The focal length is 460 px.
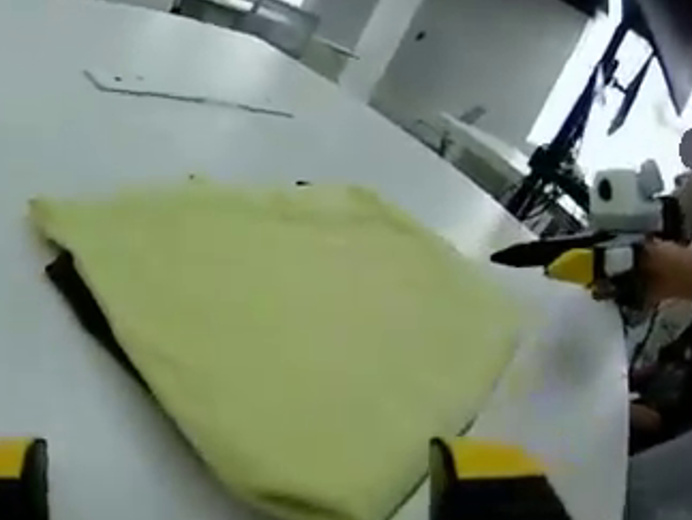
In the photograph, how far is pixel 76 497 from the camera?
108 mm

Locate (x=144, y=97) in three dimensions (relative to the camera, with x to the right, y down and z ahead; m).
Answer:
(-0.191, -0.162, 0.391)

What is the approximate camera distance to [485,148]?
230.9cm

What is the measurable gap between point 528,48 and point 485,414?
5381 mm

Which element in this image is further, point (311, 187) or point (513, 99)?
point (513, 99)

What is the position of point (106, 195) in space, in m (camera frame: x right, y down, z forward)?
(-0.138, -0.038, 0.235)

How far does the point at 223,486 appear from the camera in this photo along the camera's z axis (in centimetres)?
14.4

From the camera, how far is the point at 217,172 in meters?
0.337

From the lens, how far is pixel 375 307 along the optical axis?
28.8cm

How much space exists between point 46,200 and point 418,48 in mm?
5671

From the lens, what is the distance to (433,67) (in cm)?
508.7

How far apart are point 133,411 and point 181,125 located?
30.0 centimetres

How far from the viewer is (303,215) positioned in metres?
0.334

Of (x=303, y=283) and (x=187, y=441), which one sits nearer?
(x=187, y=441)

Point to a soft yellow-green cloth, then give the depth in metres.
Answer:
[286,337], 0.217 metres

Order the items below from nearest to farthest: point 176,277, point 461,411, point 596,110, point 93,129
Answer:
point 176,277, point 461,411, point 93,129, point 596,110

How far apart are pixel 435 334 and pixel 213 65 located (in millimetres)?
545

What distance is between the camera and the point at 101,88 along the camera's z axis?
358 millimetres
